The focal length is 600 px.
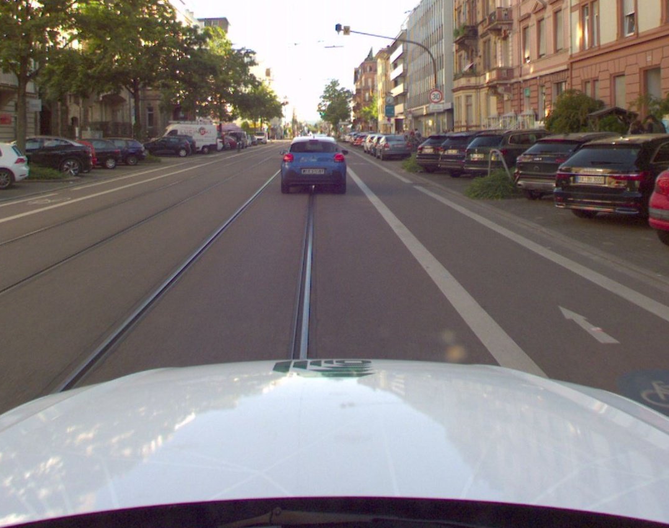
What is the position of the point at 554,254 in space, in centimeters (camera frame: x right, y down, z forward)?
(283, -16, 802)

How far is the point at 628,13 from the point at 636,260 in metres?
20.5

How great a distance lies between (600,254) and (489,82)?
1300 inches

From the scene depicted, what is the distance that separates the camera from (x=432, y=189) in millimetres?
17429

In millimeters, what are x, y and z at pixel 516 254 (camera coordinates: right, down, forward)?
(2328, -151, 7985)

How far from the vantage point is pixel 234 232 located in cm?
945

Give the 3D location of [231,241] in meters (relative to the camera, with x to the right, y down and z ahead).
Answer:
(-1.48, -0.34, 8.68)

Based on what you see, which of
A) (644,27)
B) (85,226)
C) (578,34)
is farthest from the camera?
(578,34)

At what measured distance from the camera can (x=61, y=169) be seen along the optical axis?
75.0ft

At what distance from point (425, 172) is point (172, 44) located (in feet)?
50.0

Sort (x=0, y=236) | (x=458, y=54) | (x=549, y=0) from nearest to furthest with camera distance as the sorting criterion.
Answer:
1. (x=0, y=236)
2. (x=549, y=0)
3. (x=458, y=54)

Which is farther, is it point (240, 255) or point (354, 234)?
point (354, 234)

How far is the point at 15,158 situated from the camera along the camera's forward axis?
1829 cm

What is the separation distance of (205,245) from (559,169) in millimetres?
6154

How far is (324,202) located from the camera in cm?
1330

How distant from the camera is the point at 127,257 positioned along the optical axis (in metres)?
7.71

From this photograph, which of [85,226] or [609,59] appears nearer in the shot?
[85,226]

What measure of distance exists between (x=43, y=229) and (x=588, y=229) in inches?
356

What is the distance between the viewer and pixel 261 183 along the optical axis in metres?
18.7

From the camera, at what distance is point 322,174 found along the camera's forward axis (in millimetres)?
14717

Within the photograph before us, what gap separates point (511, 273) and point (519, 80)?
32281 mm

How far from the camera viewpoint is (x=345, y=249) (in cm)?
803

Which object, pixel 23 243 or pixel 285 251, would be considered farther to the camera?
pixel 23 243
